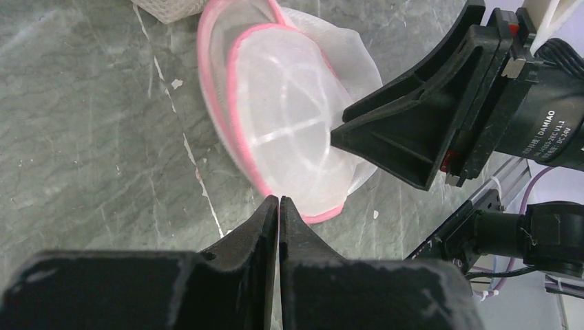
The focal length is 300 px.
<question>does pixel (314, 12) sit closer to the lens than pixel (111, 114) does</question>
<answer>No.</answer>
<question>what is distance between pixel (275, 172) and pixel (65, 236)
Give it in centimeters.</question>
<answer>13.2</answer>
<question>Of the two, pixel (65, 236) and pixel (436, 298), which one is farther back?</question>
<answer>pixel (65, 236)</answer>
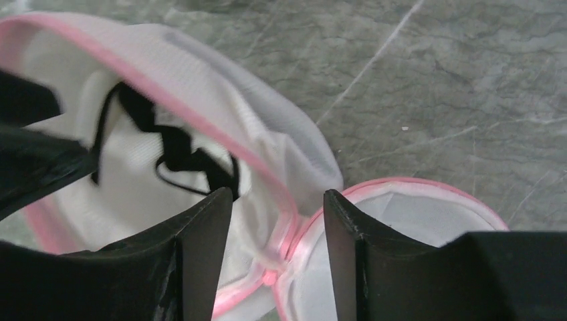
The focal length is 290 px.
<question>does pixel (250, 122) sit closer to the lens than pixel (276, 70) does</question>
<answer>Yes.</answer>
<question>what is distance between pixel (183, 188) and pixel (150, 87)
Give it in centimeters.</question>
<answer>8.5</answer>
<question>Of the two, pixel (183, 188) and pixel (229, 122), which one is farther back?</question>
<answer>pixel (183, 188)</answer>
